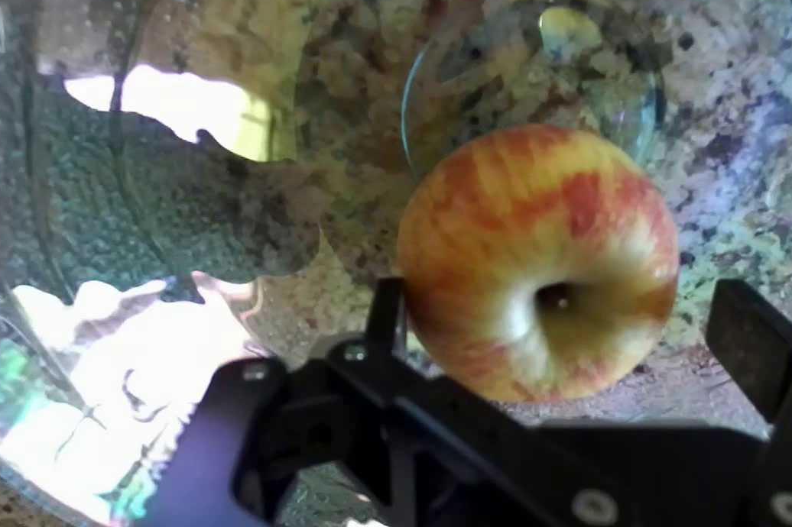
1. width check, the apple near 536,260 vs 10cm: is it wider
No.
2. Report the depth value at the apple near 536,260.
About 14cm.
